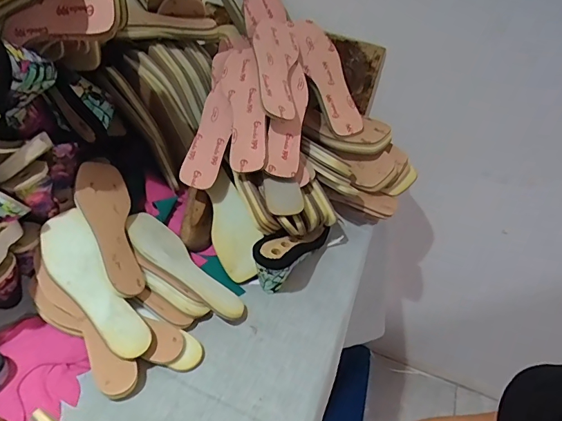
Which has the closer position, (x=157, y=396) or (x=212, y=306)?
(x=157, y=396)

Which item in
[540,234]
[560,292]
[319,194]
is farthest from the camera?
[560,292]

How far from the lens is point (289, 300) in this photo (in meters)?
0.660

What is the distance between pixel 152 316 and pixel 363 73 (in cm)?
56.0

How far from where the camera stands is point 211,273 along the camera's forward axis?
0.676 m

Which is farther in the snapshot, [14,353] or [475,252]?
[475,252]

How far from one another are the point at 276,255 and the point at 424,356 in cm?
85.2

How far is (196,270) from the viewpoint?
64.5 centimetres

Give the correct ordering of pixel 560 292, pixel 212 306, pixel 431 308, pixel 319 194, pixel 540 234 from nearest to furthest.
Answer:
pixel 212 306 → pixel 319 194 → pixel 540 234 → pixel 560 292 → pixel 431 308

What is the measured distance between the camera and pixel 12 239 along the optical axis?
552mm

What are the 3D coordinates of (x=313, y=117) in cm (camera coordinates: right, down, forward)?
(6.3, -17.9, 81.0)

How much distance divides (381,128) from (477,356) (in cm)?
81.1

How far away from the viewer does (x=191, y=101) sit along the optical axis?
731 millimetres

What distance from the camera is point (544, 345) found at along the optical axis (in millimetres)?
1097

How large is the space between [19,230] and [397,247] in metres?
0.818

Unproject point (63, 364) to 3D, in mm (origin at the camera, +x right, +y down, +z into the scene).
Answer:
(-285, 202, 552)

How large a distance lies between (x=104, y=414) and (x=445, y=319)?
0.931 meters

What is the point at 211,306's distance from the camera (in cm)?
61.3

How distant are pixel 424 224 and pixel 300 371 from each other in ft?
1.781

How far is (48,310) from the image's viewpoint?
22.54 inches

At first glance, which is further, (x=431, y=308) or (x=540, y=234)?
(x=431, y=308)

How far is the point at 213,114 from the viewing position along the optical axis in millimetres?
675

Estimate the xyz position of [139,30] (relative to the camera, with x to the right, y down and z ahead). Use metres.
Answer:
(-0.229, -0.293, 0.683)
